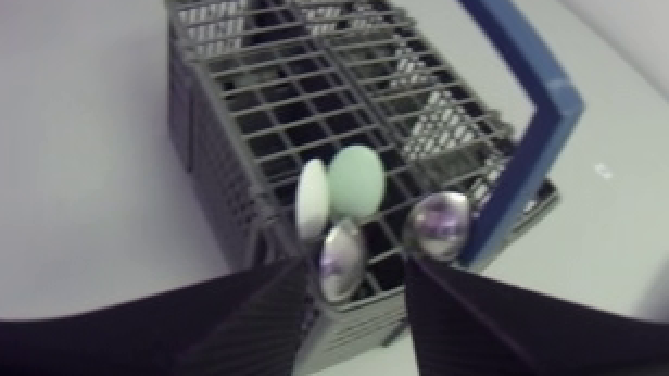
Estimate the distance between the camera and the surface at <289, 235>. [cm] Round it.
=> 21 cm
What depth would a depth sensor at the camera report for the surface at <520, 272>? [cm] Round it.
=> 36 cm
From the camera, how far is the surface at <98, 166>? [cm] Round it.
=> 33 cm
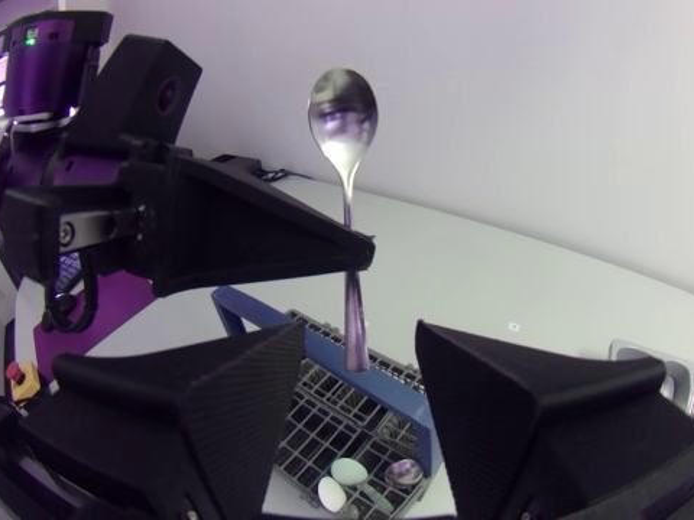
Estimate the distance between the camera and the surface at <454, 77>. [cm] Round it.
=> 55 cm
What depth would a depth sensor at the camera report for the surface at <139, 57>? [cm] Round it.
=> 10 cm
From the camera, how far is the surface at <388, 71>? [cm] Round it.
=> 63 cm
